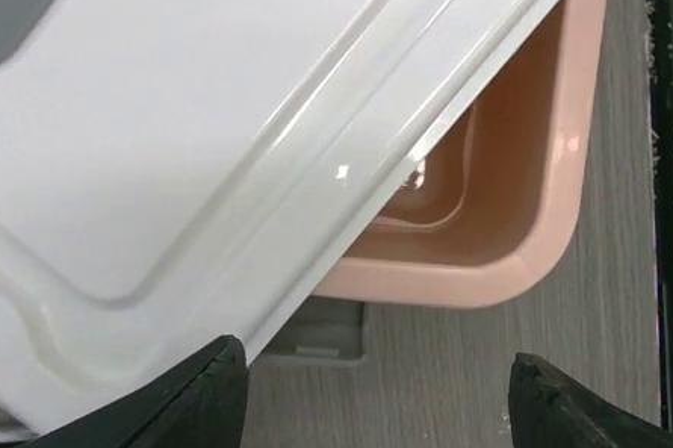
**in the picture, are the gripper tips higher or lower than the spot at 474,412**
higher

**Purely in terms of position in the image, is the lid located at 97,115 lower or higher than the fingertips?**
higher

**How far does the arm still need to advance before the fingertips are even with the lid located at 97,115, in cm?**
5.6 cm

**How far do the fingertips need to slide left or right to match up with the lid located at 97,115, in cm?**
left 7.0 cm

